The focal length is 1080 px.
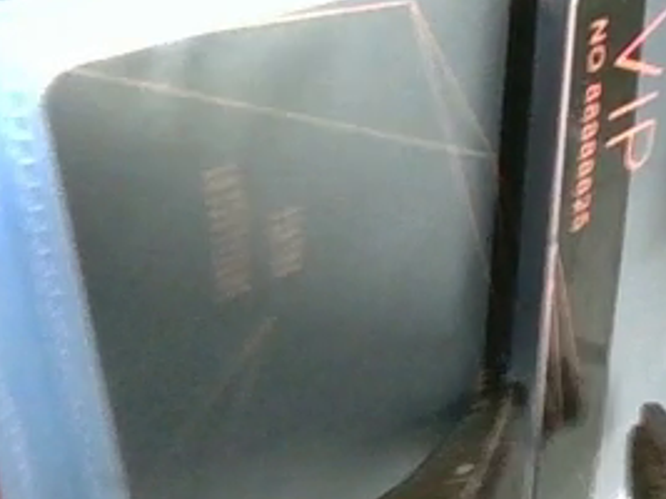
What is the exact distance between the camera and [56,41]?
0.10 meters

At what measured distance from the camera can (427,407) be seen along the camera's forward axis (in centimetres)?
14.0

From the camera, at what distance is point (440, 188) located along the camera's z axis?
125mm

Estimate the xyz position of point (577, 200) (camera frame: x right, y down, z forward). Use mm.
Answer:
(30, -6, 129)

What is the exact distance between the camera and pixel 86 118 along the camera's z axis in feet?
0.32

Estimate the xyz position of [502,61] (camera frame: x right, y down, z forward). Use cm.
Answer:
(1.9, -2.1, 12.2)

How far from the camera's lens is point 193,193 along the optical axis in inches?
4.21

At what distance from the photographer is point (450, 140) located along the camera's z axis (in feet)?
0.40

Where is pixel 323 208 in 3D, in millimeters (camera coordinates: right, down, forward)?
(0, -4, 116)

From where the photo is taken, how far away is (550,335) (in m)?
0.14

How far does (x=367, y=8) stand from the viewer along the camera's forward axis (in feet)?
0.36

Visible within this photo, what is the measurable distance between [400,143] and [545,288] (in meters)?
0.03

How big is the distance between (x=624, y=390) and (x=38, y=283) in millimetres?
88

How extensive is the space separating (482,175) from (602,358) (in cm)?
3.8

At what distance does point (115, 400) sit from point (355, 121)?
36mm

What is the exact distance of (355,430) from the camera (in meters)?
0.13

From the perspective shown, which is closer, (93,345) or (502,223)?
(93,345)

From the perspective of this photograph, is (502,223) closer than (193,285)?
No

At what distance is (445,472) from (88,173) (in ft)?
0.15

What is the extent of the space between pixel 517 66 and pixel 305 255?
3.3 centimetres
